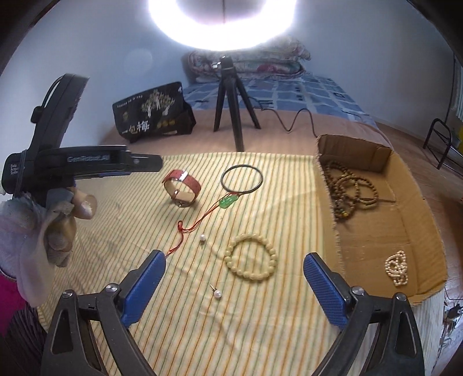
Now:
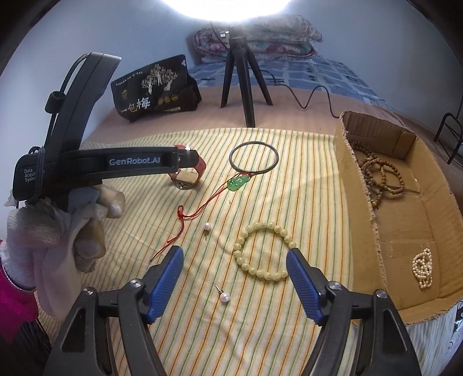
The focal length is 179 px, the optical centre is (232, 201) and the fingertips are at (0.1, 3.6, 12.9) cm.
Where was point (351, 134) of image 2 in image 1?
[328, 154]
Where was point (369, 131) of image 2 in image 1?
[344, 150]
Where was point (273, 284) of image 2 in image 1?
[257, 283]
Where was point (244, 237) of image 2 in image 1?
[233, 246]
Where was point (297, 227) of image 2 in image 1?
[277, 237]
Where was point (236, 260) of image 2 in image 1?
[226, 264]
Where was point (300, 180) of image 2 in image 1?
[281, 198]
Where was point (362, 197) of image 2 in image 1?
[328, 210]
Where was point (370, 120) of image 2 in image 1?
[345, 140]
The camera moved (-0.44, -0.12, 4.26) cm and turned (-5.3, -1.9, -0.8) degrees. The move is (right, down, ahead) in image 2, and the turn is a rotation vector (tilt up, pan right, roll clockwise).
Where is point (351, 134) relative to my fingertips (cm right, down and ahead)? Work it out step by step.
Match in image 1: (328, 154)
Lens distortion: too large to triangulate
Depth ≈ 21.5 cm
Right of the camera ≈ 18.2 cm
Down from the camera ≈ -10.2 cm
Offset = (right, down, depth) - fingertips = (18.2, -10.2, 21.5) - (0.1, 3.6, 12.9) = (18.1, -13.8, 8.6) cm
Is that point where the fingertips would close? no
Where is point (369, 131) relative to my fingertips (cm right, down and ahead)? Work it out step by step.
Match in image 1: (344, 150)
Lens distortion: too large to triangulate
Depth ≈ 19.9 cm
Right of the camera ≈ 21.0 cm
Down from the camera ≈ -10.7 cm
Offset = (right, down, depth) - fingertips = (21.0, -10.7, 19.9) - (0.1, 3.6, 12.9) = (20.9, -14.3, 7.0) cm
Is that point where the fingertips would close? no
